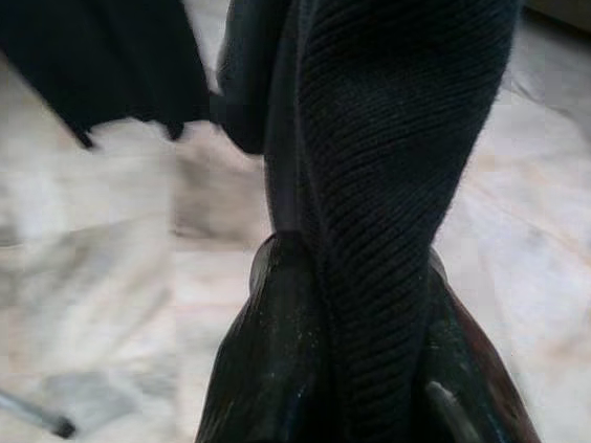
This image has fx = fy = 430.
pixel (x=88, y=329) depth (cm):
83.2
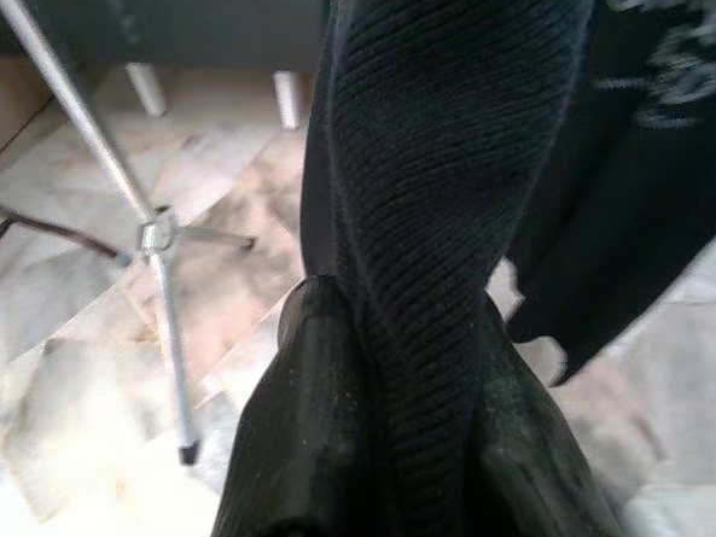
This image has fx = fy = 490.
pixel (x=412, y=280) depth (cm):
5.9
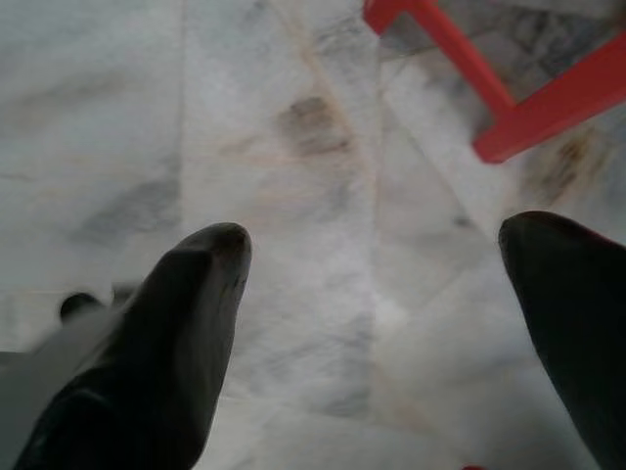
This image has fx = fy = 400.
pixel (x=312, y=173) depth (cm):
65.3
